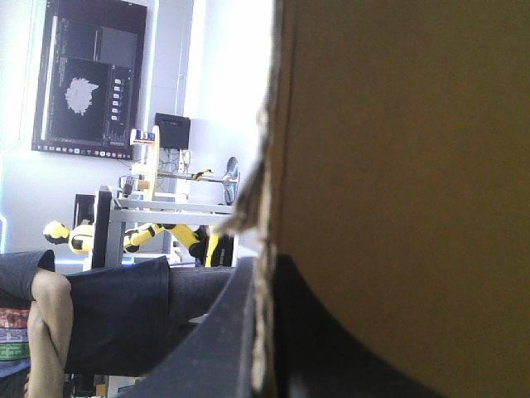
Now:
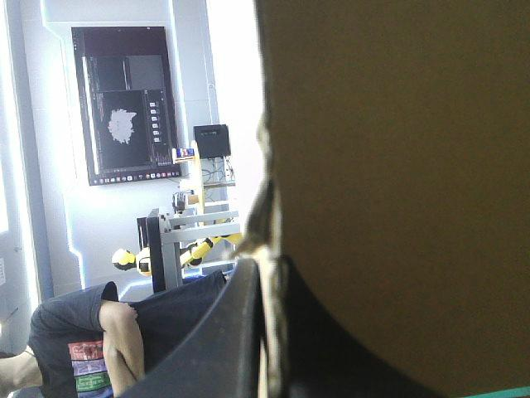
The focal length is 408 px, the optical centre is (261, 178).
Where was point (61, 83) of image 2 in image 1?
[24, 37]
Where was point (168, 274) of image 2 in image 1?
[109, 253]
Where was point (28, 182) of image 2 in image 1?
out of view
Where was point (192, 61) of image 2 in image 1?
[168, 48]
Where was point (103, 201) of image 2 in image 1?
[43, 170]
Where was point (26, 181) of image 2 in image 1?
out of view
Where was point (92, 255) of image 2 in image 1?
[19, 223]
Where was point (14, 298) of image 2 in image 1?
out of view
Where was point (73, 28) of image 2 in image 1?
out of view
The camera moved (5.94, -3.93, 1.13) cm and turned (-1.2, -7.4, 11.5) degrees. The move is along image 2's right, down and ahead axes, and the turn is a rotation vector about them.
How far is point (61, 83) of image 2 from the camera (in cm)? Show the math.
In image 1: (24, 37)
Lens distortion: small
Without the rotation = (24, 37) rotated by (1.2, 7.4, -11.5) degrees = (66, 79)
Disparity in x = 66 - 61 = 5 px, too small to triangulate
Depth ~ 438.8 cm
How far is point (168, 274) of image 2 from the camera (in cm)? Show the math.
In image 1: (109, 253)
Lens distortion: small
Without the rotation = (109, 253) rotated by (1.2, 7.4, -11.5) degrees = (183, 264)
Disparity in x = 183 - 168 = 15 px
Pixels from centre = 183 - 261 = -78 px
Depth = (focal length * move right - pixels from centre * move ahead) / disparity = (408 * 5.94 - (-78) * 1.13) / 15 = (2423.52 - (-88.14)) / 15 = 2511.66 / 15 = 167.4 cm
